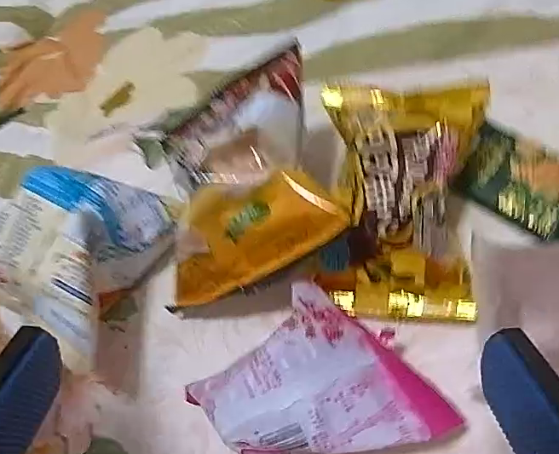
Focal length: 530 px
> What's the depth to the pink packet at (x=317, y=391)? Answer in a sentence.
The distance between the camera and the pink packet at (x=317, y=391) comes out to 196 millimetres.
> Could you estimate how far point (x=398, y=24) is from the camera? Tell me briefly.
Point (x=398, y=24) appears at a camera distance of 563 millimetres.
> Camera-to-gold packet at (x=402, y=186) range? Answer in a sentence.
Measured from the camera, the gold packet at (x=402, y=186) is 224 millimetres away.
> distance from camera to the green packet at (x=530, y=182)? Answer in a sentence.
From the look of it, the green packet at (x=530, y=182) is 237 millimetres from the camera.
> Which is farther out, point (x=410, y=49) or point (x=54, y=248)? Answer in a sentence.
Between point (x=410, y=49) and point (x=54, y=248), the greater distance from the camera belongs to point (x=410, y=49).
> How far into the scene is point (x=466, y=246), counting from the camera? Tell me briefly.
From the lens, point (x=466, y=246) is about 239 millimetres away.
